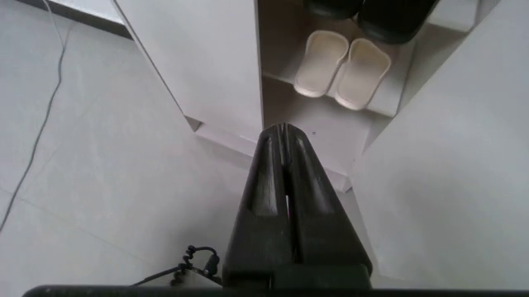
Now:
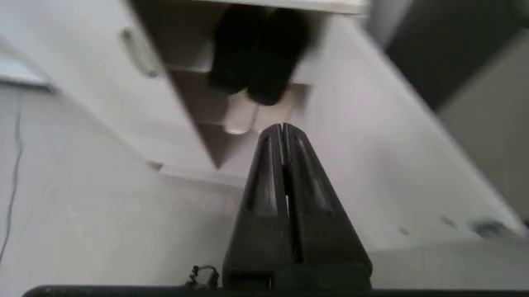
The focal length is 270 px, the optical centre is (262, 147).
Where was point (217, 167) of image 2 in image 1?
hidden
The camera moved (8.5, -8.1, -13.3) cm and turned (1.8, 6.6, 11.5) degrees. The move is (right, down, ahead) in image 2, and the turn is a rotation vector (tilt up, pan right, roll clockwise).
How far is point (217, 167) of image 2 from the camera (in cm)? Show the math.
In image 1: hidden, so can't triangulate
Depth by eye ≈ 95.4 cm
